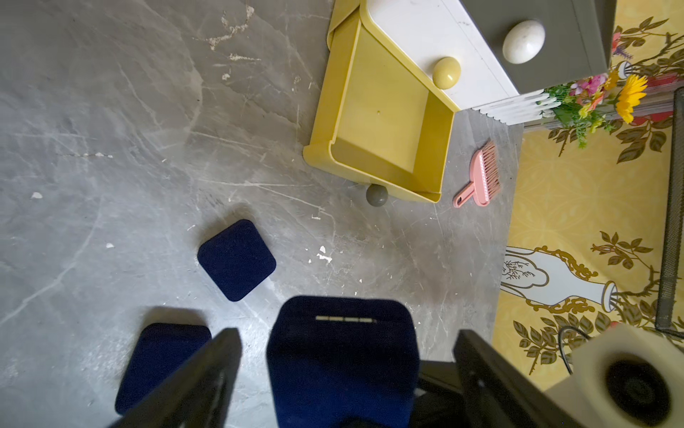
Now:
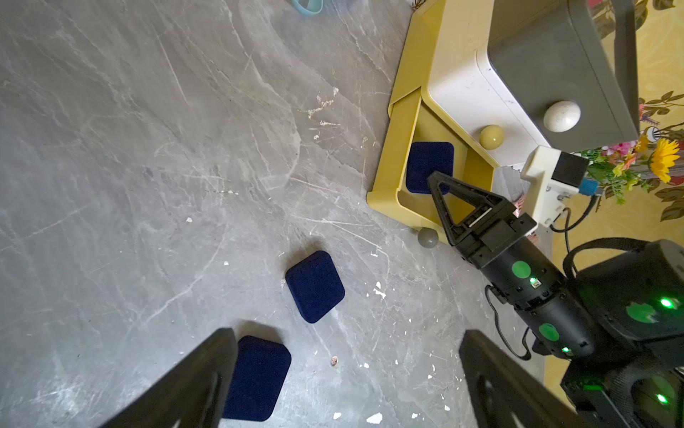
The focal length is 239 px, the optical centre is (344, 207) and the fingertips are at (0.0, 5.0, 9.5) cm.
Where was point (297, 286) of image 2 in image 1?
[213, 262]
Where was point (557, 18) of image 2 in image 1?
out of view
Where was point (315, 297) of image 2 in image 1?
[237, 272]
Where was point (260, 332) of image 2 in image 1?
[173, 317]
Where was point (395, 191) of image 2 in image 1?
[329, 143]
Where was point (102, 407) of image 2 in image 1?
out of view
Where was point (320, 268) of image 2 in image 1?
[240, 240]
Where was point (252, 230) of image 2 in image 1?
[143, 202]
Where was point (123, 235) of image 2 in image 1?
out of view
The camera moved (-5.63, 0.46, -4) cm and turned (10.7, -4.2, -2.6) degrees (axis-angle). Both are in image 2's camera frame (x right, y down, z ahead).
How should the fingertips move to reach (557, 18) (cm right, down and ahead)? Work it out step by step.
Match in image 1: out of view, so can't triangulate
Depth by eye ~ 18.7 cm
Right of the camera ~ 16.7 cm
Down from the camera ~ -13.9 cm
Offset = (right, down, depth) - fingertips = (16.7, -13.9, 18.7) - (0.0, 5.0, 9.5) = (16.7, -18.9, 9.2) cm
Is that point where the fingertips would close? no
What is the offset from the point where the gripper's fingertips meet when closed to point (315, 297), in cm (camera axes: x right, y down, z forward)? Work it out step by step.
Match in image 1: (237, 272)
Lens distortion: small
Corrected for the turn = (237, 272) rotated by (-10.7, 4.2, 2.6) degrees = (247, 315)
Shift in x = 247 - 315 = -68 px
Pixels from centre = 247 - 344 = -97 px
Depth = (focal length * move right - pixels from centre * move ahead) / shift = (239 * (-5.63) - (-97) * (-4)) / (-68) = (-1345.57 - 388) / (-68) = -1733.57 / (-68) = 25.5 cm
Right of the camera ~ -3.1 cm
Down from the camera ~ 9.0 cm
Offset = (right, down, depth) - fingertips = (-3.1, 9.0, 25.5) - (0.0, 5.0, 9.5) = (-3.1, 4.0, 16.0) cm
Is that point where the fingertips would close? no
